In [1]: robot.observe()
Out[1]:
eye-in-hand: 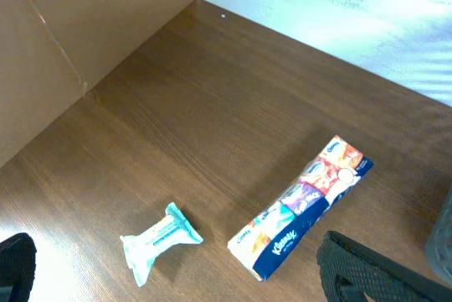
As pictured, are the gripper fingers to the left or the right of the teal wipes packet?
Right.
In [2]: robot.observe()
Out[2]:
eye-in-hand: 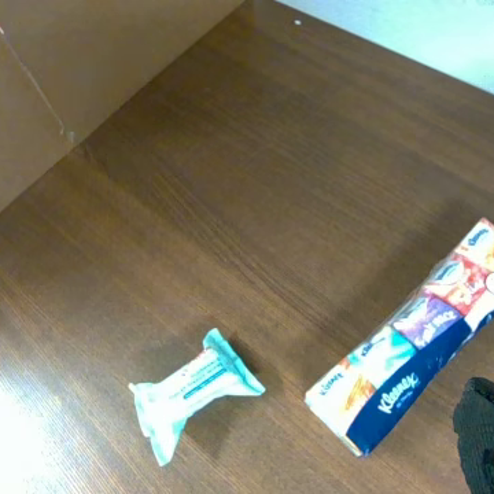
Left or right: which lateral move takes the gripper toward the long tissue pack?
Right.
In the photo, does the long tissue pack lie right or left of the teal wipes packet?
Right.
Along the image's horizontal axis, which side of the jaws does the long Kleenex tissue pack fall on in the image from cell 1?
Right.
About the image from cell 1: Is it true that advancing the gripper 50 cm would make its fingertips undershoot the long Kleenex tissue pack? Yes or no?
No.
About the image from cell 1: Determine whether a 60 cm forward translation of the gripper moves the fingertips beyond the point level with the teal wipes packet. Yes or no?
Yes.
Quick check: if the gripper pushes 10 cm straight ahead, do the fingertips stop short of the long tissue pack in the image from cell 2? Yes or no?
Yes.
